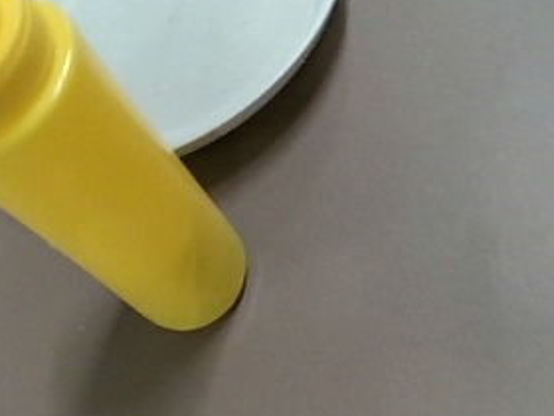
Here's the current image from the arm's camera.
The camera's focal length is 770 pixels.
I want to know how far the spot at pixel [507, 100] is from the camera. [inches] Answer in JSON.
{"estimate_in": 11.5}
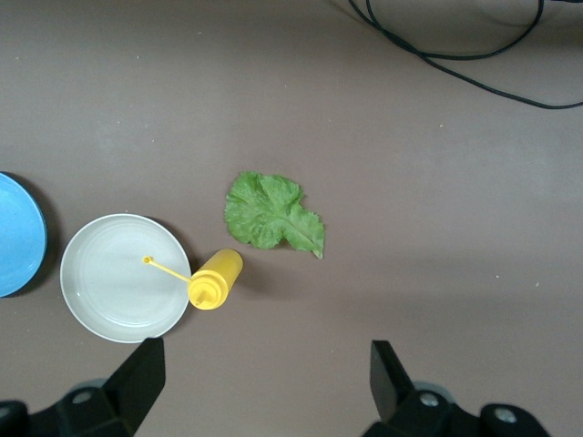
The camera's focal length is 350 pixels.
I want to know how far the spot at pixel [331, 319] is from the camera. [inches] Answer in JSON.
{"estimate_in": 21.9}
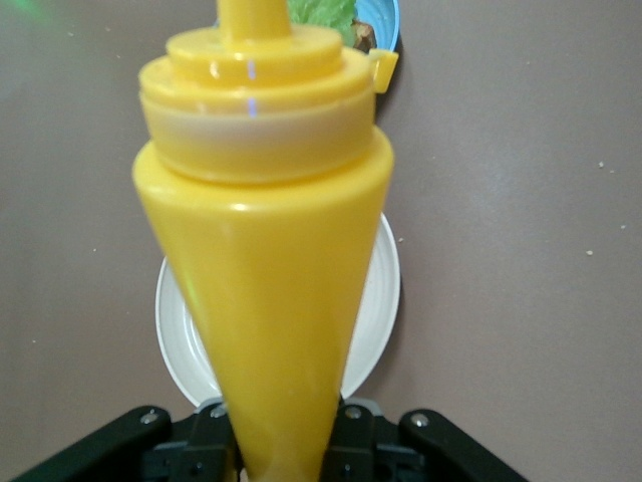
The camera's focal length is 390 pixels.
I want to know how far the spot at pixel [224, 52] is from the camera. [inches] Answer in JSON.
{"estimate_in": 2.4}
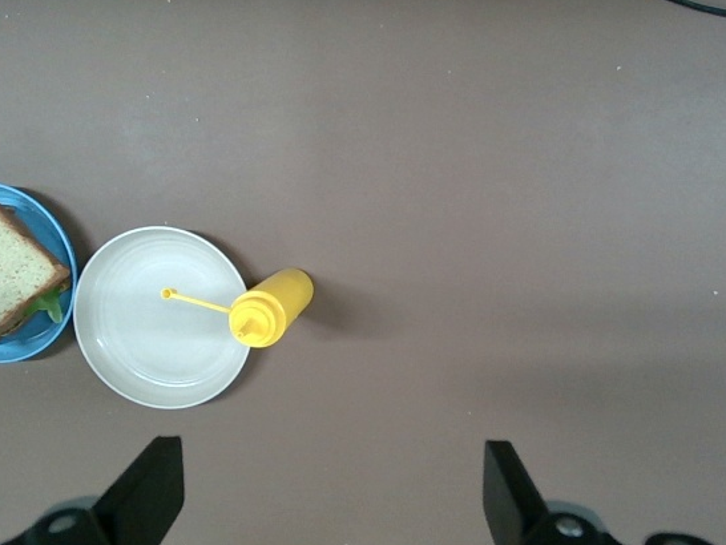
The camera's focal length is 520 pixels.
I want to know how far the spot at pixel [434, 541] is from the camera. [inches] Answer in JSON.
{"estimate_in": 23.1}
